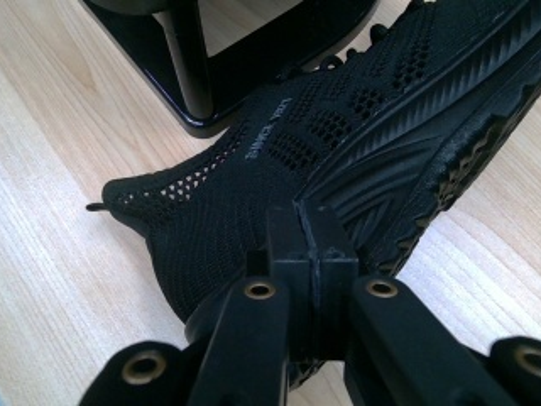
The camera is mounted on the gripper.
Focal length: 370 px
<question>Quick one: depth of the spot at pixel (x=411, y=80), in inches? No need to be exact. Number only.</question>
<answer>4</answer>
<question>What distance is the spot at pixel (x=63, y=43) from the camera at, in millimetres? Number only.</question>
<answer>235</answer>
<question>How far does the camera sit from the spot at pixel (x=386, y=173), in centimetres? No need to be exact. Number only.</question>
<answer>10</answer>
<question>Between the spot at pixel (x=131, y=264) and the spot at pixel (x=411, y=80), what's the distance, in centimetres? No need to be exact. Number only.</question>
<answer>16</answer>
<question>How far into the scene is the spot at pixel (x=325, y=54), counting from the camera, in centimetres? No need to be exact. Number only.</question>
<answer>23</answer>
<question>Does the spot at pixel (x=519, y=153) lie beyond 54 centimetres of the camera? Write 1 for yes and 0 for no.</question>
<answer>0</answer>
